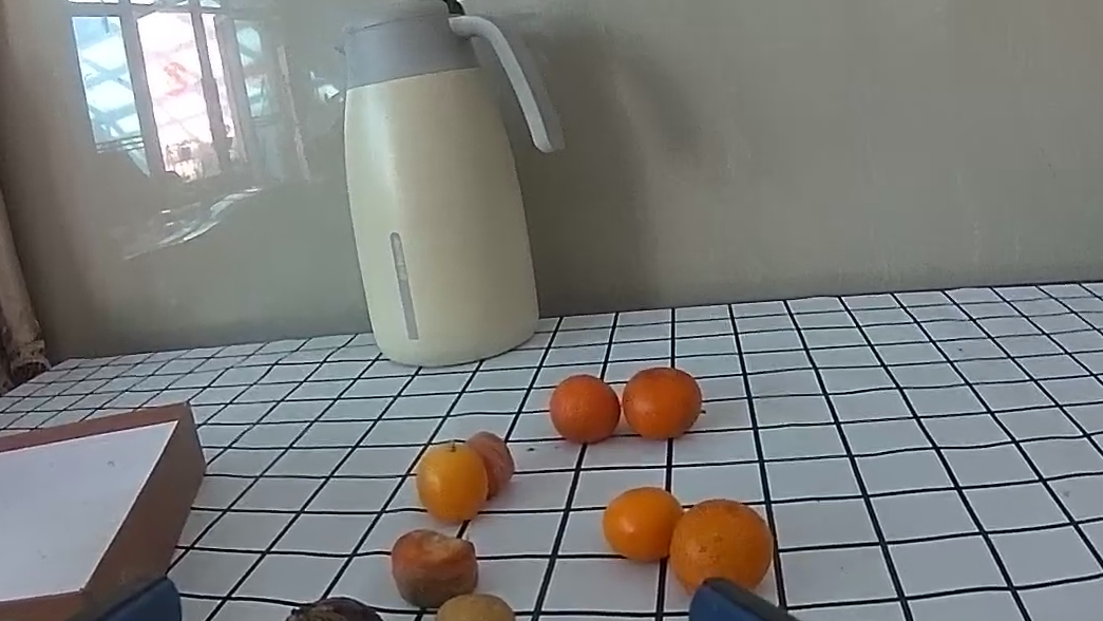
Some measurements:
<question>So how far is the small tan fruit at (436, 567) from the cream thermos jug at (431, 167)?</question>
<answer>About 336 millimeters</answer>
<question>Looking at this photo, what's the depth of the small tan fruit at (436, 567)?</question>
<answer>About 310 millimeters</answer>
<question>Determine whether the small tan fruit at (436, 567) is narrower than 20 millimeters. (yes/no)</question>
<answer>No</answer>
